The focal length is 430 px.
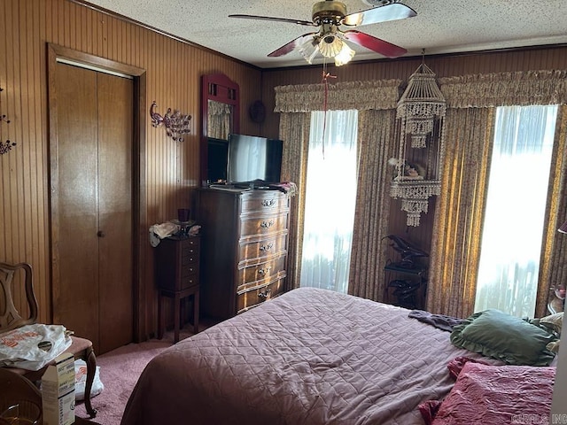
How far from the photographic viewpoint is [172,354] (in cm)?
205

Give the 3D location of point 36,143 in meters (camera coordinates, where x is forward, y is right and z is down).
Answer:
(2.74, -1.58, -0.44)

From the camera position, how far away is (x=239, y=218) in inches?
151

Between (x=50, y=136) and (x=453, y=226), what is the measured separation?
10.9ft

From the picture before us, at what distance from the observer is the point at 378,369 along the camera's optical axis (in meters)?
2.03

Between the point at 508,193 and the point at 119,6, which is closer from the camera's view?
the point at 119,6

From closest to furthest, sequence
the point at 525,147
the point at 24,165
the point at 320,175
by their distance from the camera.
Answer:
the point at 24,165 → the point at 525,147 → the point at 320,175

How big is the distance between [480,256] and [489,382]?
231 cm

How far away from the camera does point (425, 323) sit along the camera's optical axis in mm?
2670

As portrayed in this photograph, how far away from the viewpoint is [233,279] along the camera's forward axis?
12.8 feet

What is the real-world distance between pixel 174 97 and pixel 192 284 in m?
1.67

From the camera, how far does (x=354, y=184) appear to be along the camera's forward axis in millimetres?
4391

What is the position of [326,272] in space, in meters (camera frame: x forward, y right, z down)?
(4.61, 0.46, 0.64)

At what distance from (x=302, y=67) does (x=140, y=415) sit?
12.2ft

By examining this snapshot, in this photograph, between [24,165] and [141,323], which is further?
[141,323]

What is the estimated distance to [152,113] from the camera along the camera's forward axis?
3.57 m

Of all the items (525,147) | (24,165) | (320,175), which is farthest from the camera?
(320,175)

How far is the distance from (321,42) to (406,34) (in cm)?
132

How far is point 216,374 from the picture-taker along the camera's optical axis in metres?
1.89

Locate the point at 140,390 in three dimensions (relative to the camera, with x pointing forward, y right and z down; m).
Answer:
(2.00, -0.67, 0.83)

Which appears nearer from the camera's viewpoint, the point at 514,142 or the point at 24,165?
the point at 24,165

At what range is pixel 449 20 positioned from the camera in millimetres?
3045

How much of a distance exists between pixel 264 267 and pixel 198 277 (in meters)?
0.68
